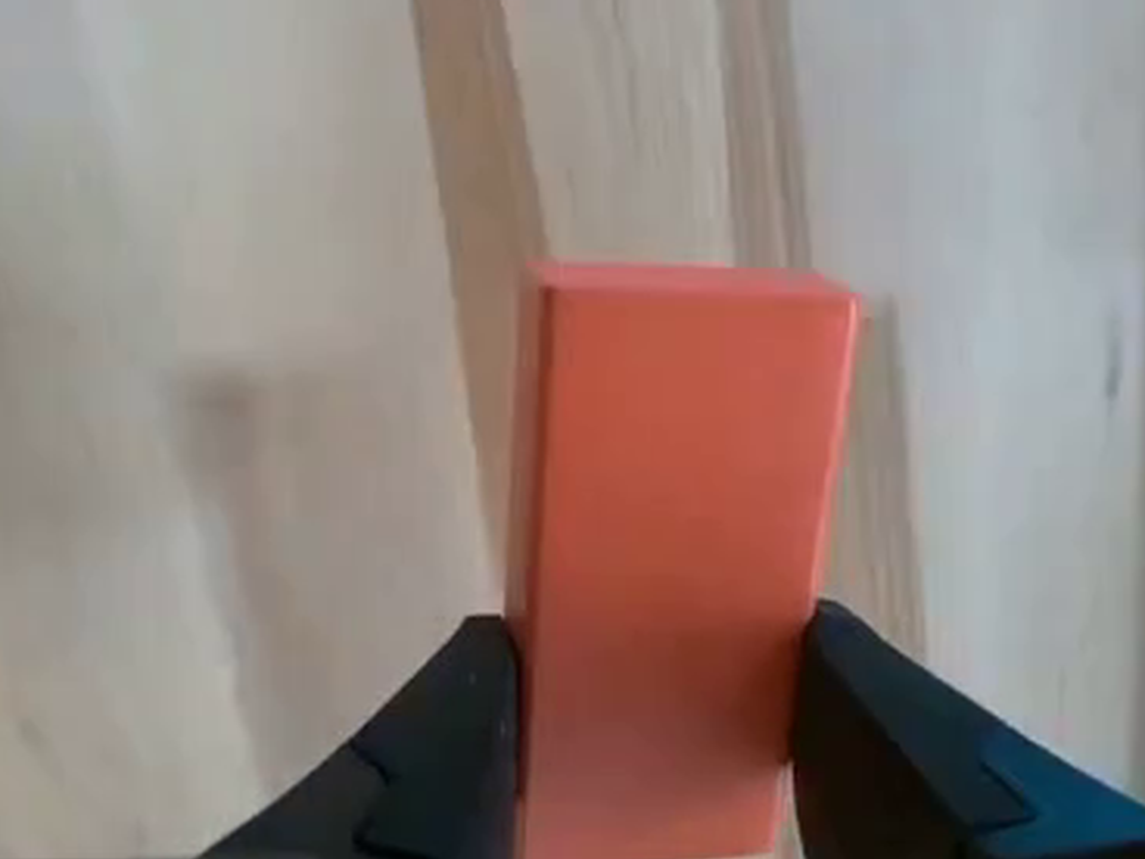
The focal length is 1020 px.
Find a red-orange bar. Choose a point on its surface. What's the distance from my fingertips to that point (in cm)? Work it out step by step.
Where the fingertips would meet: pixel (643, 654), depth ≈ 10.9 cm
Red-orange bar: pixel (682, 359), depth ≈ 8.5 cm
Forward = object depth - fingertip depth = 8.5 - 10.9 = -2.4 cm
Right of the fingertips ≈ 0.1 cm
Down from the fingertips ≈ -2.9 cm
Distance = √(forward² + right² + down²) = √((-2.4)² + 0.1² + (-2.9)²) = 3.8 cm
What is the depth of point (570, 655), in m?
0.092
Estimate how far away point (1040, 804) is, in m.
0.065
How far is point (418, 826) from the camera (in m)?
0.063
